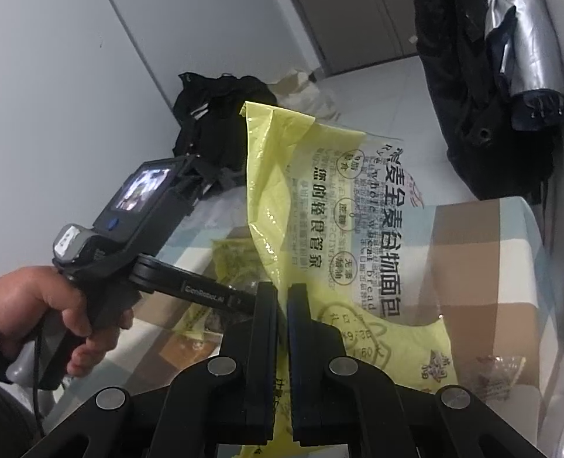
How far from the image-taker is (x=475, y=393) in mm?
179

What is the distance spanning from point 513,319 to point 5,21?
4.624ft

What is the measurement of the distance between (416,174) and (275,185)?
3.515 feet

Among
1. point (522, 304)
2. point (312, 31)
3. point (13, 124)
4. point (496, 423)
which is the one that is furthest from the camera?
point (312, 31)

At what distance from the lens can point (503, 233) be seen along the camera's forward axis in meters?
0.256

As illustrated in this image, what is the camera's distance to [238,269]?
1.230 feet

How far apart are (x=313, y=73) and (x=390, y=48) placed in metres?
0.596

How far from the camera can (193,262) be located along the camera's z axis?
17.31 inches

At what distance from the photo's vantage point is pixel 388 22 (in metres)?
2.024

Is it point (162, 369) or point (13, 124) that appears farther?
point (13, 124)

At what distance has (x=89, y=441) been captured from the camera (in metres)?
0.057

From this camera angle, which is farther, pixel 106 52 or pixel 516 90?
pixel 106 52

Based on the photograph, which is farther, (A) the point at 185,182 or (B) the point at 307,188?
(A) the point at 185,182

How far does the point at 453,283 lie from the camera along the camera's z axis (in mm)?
249

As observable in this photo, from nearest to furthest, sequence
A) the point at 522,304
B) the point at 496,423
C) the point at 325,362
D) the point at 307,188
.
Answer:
the point at 496,423
the point at 325,362
the point at 307,188
the point at 522,304

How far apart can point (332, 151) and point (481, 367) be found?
0.166 m

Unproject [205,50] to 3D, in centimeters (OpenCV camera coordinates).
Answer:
(-37.7, -86.3, 157.1)

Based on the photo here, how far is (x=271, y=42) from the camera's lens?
2.063 meters

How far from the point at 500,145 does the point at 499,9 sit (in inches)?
6.52

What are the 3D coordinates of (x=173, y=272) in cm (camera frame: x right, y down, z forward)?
(-7.1, 3.0, 23.0)

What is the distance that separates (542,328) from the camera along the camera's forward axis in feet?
0.642

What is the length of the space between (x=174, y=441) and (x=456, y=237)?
27.9cm

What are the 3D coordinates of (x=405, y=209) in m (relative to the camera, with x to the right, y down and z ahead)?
(0.052, -0.008, 0.147)
